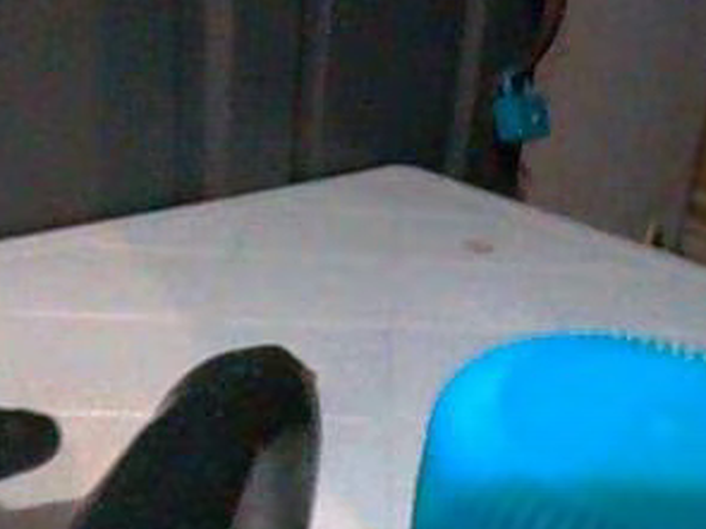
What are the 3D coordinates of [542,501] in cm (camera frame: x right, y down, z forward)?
(1.2, 1.5, 6.1)

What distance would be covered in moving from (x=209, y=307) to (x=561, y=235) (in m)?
0.339

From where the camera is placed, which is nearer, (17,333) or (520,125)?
(17,333)

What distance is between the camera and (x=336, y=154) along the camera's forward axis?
872 mm

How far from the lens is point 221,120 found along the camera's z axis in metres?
0.769

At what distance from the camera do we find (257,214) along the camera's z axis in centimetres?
75.9

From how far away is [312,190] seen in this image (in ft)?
2.713

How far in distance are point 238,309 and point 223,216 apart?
16.4 cm

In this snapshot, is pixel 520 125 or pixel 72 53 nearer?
pixel 72 53

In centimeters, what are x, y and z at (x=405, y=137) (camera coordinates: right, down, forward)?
(5.1, -12.1, 94.2)

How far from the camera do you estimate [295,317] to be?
0.592m

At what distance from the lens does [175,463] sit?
0.071 m

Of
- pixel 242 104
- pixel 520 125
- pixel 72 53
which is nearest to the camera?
pixel 72 53

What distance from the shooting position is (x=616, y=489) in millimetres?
61

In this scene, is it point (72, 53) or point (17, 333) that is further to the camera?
point (72, 53)

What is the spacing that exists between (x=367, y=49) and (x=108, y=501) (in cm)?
83.6

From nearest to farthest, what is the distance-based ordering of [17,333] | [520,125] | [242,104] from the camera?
1. [17,333]
2. [242,104]
3. [520,125]

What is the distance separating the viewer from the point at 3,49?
0.624m

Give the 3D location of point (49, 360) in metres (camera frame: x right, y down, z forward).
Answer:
(-0.155, 0.050, 0.510)

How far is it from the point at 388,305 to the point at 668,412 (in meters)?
0.562

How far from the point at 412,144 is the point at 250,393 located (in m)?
0.882

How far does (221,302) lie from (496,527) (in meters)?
0.544

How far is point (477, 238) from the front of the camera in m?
0.773
